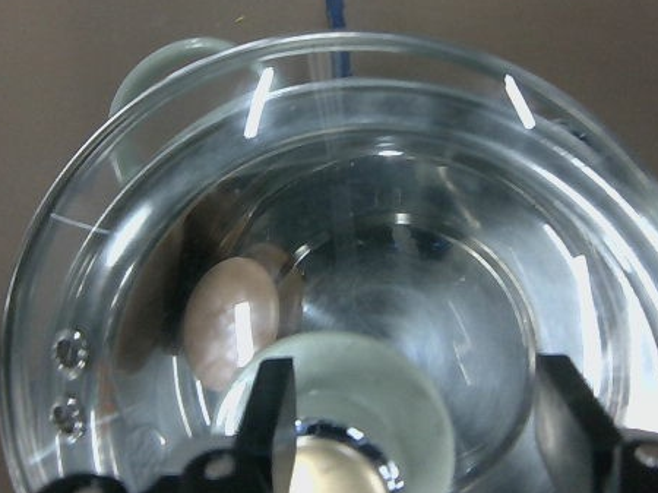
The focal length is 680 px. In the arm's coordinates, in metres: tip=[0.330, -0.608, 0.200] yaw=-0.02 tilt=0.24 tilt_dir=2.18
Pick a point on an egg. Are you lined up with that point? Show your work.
Egg: pixel (231, 313)
Spot straight below the gripper: (438, 296)
Offset right in the picture ≈ -0.089 m
Offset up in the picture ≈ -0.003 m
Picture right, in the arm's axes = (cos(yaw), sin(yaw)) = (cos(-0.02), sin(-0.02)) = (1.000, -0.020)
Picture up, in the arm's axes = (-sin(yaw), cos(yaw)) = (0.020, 1.000)
Move = offset right * picture right + offset up * picture up = -0.089 * (1.000, -0.020) + (-0.003) * (0.020, 1.000) = (-0.089, -0.001) m
Goal = tip + move = (0.330, -0.608) + (-0.089, -0.001) = (0.241, -0.609) m
Length of the move = sqrt((-0.089)^2 + (-0.001)^2) = 0.089 m
Lined up (within 0.02 m)? 0.089 >= 0.02, so no
